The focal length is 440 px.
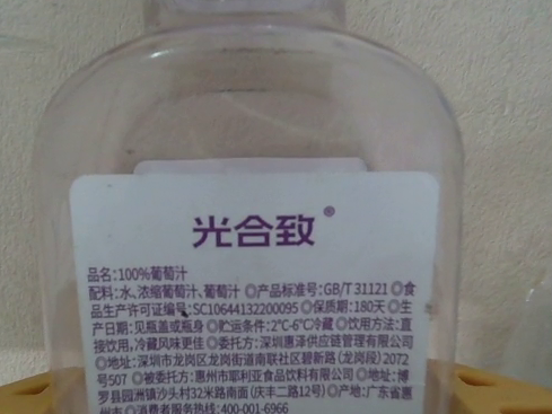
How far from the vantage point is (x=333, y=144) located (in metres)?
0.064

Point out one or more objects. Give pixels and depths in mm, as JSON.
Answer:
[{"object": "white printed label", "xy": [251, 236], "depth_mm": 61}]

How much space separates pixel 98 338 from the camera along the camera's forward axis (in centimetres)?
6.0

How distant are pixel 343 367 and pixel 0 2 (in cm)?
10.1

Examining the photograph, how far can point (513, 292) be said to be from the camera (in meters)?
0.116

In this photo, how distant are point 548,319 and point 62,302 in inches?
4.65

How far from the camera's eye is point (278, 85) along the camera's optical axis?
0.063 meters

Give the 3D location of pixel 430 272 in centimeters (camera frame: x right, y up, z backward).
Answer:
(2.2, -0.9, -6.4)

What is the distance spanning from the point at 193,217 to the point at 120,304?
1.6 centimetres

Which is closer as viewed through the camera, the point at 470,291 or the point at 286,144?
the point at 286,144

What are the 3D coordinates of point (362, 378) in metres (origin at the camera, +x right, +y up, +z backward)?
(0.013, -0.025, -0.064)

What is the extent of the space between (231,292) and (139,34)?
0.218ft

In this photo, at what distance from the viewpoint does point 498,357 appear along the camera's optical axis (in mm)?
118

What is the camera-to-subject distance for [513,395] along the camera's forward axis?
73mm

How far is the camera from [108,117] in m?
0.062

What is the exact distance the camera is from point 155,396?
0.200 feet

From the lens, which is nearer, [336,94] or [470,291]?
[336,94]
